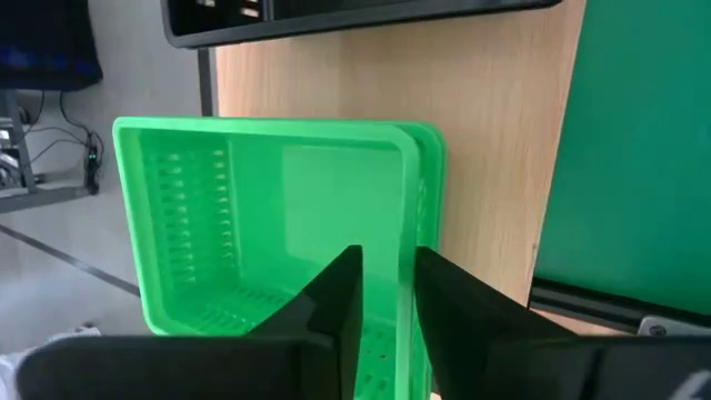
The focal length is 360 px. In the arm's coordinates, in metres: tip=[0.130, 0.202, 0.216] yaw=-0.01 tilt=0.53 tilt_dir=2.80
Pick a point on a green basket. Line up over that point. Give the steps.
Green basket: at (256, 193)
Going straight down, the gripper lands at: (460, 212)
Offset right in the image ~ -0.113 m
Offset up in the image ~ 0.005 m
Image right, in the arm's axes = (cos(yaw), sin(yaw)) = (cos(-0.01), sin(-0.01)) = (1.000, -0.010)
Image up, in the arm's axes = (-sin(yaw), cos(yaw)) = (0.010, 1.000)
Move = offset right * image right + offset up * image up = -0.113 * (1.000, -0.010) + 0.005 * (0.010, 1.000) = (-0.113, 0.006) m
New position = tip + move = (0.130, 0.202) + (-0.113, 0.006) = (0.017, 0.208) m
Distance to move = sqrt((-0.113)**2 + 0.006**2) = 0.113 m
Lined up already (within 0.02 m)? 0.113 >= 0.02, so no
